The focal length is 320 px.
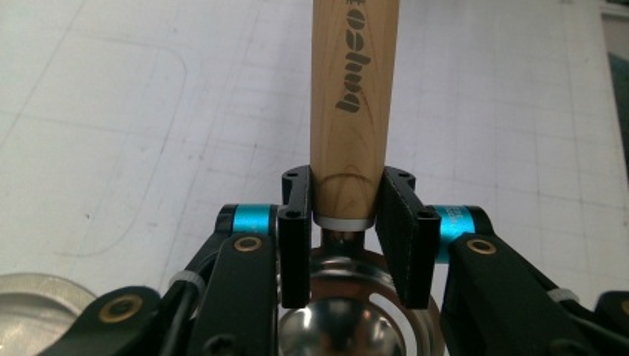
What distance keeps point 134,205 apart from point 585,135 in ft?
0.895

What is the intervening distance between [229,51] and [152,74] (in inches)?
2.12

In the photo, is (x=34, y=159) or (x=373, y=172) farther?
(x=34, y=159)

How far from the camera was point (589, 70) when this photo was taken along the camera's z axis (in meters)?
0.213

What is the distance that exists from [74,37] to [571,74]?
1.125ft

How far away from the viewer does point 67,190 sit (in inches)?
7.32

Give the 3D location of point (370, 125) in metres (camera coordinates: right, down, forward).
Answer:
(0.014, -0.013, 0.078)

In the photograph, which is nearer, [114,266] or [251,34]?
[114,266]

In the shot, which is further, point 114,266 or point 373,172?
point 114,266

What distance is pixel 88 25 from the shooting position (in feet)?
0.752

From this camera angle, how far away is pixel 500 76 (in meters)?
0.212

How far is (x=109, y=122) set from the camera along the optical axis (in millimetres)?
202

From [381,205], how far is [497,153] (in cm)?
14.3

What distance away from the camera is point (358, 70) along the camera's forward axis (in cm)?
7.5

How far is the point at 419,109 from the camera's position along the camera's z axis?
203 millimetres

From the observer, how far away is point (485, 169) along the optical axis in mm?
188

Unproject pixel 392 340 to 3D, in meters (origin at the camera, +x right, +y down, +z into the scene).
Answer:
(0.020, 0.041, 0.080)

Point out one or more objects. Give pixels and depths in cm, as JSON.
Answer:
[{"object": "wooden handle", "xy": [353, 104], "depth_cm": 7.6}, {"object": "polished bowl", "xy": [337, 330], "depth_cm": 8.1}]
